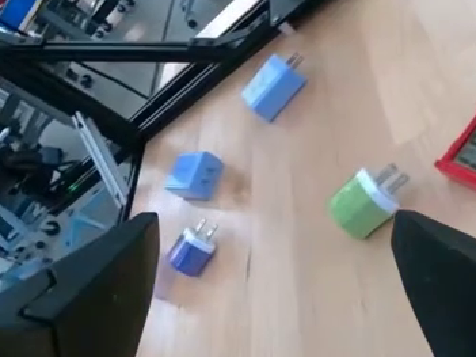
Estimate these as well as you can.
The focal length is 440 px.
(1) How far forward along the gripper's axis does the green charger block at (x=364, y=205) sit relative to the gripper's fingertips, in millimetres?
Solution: 150 millimetres
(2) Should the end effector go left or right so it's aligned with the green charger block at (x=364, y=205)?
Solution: right
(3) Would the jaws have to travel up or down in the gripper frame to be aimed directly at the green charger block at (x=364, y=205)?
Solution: down
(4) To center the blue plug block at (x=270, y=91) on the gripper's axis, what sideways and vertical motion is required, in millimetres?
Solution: right 18 millimetres, down 36 millimetres
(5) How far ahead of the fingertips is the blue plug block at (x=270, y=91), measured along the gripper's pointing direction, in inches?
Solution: 12.8 inches
